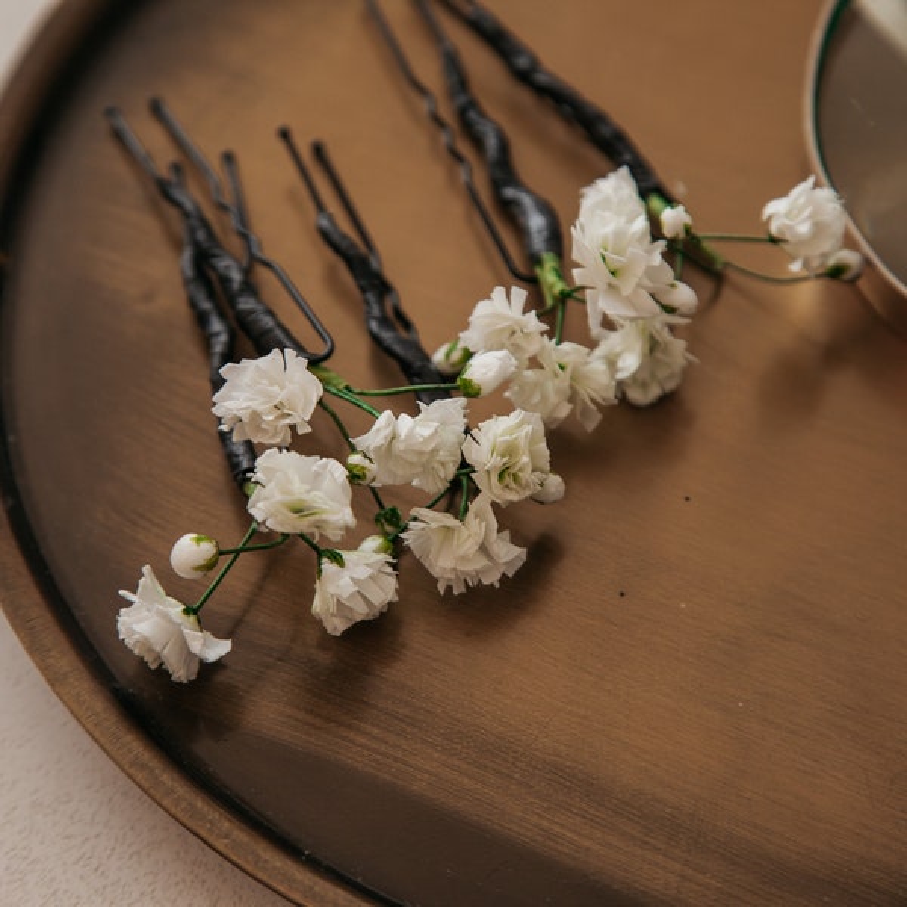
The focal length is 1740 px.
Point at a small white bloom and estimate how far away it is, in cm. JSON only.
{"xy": [617, 251], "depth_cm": 20.7}
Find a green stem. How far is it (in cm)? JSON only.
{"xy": [401, 389], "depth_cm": 20.5}
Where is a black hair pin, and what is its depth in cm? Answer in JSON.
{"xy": [369, 275], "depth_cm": 23.0}
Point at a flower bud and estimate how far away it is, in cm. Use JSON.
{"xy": [487, 372], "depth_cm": 20.2}
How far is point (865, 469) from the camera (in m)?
0.217
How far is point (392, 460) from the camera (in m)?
0.198
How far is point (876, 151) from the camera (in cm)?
23.3
